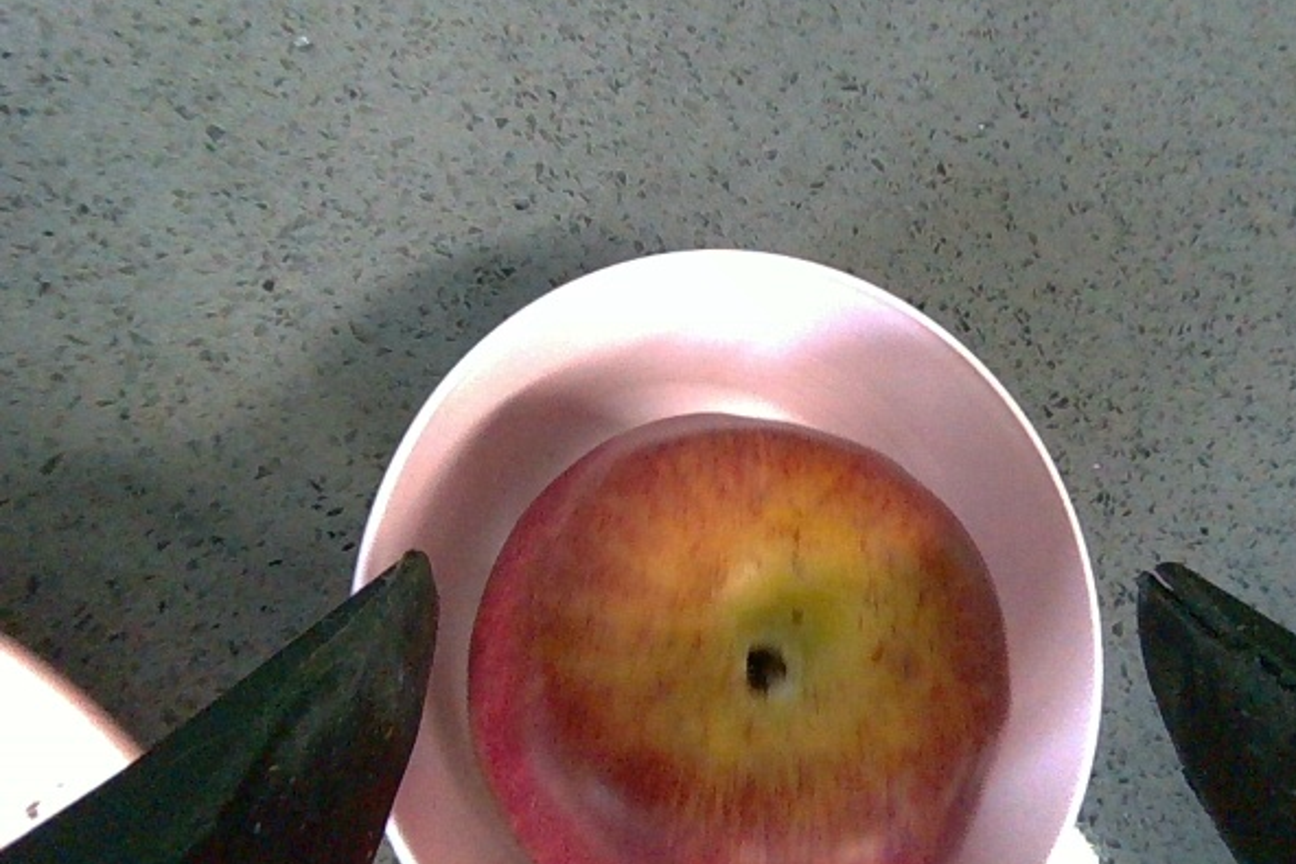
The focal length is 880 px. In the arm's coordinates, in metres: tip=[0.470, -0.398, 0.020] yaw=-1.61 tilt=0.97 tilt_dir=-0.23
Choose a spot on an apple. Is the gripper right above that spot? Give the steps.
Apple: pixel (745, 725)
Where the gripper would land: (776, 590)
Gap right in the image ~ -0.003 m
Gap up in the image ~ -0.015 m
Image right, in the arm's axes = (cos(yaw), sin(yaw)) = (cos(-1.61), sin(-1.61)) = (-0.039, -0.999)
Image up, in the arm's axes = (-sin(yaw), cos(yaw)) = (0.999, -0.039)
Move = gap right * image right + gap up * image up = -0.003 * (-0.039, -0.999) + (-0.015) * (0.999, -0.039) = (-0.015, 0.004) m
Goal = tip + move = (0.470, -0.398) + (-0.015, 0.004) = (0.455, -0.394) m
Length of the move = sqrt((-0.015)**2 + 0.004**2) = 0.016 m
Lined up (within 0.02 m)? 0.016 < 0.02, so yes
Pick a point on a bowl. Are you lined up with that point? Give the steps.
Bowl: pixel (723, 296)
Where the gripper would land: (776, 590)
Gap right in the image ~ 0.001 m
Gap up in the image ~ 0.052 m
Image right, in the arm's axes = (cos(yaw), sin(yaw)) = (cos(-1.61), sin(-1.61)) = (-0.039, -0.999)
Image up, in the arm's axes = (-sin(yaw), cos(yaw)) = (0.999, -0.039)
Move = gap right * image right + gap up * image up = 0.001 * (-0.039, -0.999) + 0.052 * (0.999, -0.039) = (0.052, -0.003) m
Goal = tip + move = (0.470, -0.398) + (0.052, -0.003) = (0.522, -0.401) m
Length of the move = sqrt(0.052**2 + (-0.003)**2) = 0.052 m
Lined up (within 0.02 m)? 0.052 >= 0.02, so no
